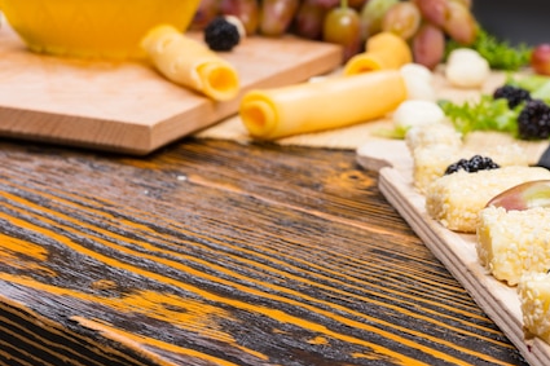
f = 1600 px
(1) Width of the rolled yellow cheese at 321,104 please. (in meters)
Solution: 0.024 m.
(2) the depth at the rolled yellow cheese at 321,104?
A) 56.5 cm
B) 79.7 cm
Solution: B
